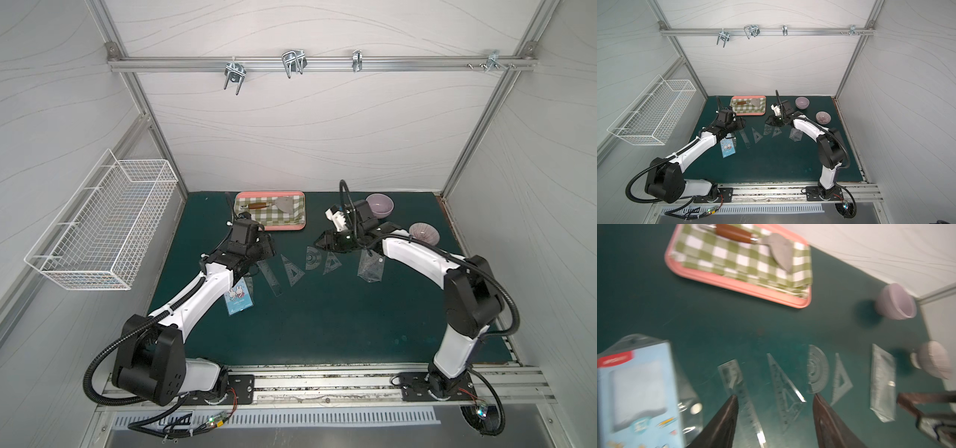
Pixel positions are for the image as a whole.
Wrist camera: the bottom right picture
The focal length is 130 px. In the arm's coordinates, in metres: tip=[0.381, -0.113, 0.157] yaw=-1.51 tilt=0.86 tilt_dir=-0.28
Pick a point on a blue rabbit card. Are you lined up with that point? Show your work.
Blue rabbit card: at (638, 390)
Where the gripper would land if lowered straight down: (744, 388)
Offset right in the image ≈ -0.148 m
Offset up in the image ≈ 0.001 m
Image right, in the arm's axes = (cos(yaw), sin(yaw)) = (cos(-1.51), sin(-1.51)) = (0.061, -0.998)
Image up, in the arm's axes = (-sin(yaw), cos(yaw)) = (0.998, 0.061)
Move = offset right × image right + offset up × image up = -0.148 × (0.061, -0.998) + 0.001 × (0.998, 0.061) = (-0.008, 0.148) m
Target = tip + move = (0.381, -0.113) + (-0.008, 0.148) = (0.373, 0.035) m
Distance to move = √((-0.008)² + 0.148²) = 0.148 m
Lined up (within 0.02 m)? 0.148 ≥ 0.02, so no
